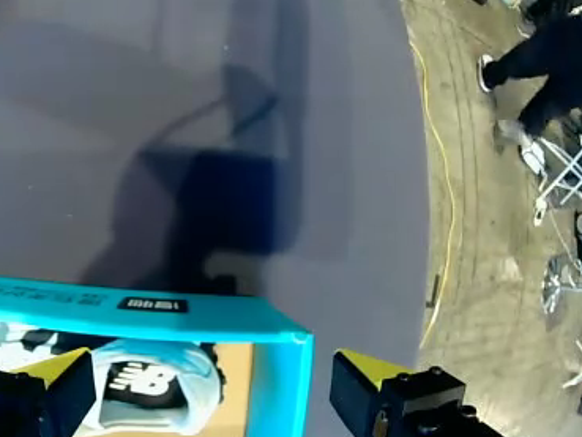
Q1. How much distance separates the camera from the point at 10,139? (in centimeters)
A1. About 26.8 cm.

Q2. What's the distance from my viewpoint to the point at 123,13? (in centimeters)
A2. The point at 123,13 sits about 31.9 cm away.

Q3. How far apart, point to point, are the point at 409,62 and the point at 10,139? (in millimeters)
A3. roughly 549 mm

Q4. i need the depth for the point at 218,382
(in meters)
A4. It's roughly 0.256 m from the lens.

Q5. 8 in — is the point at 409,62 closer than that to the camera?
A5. No.

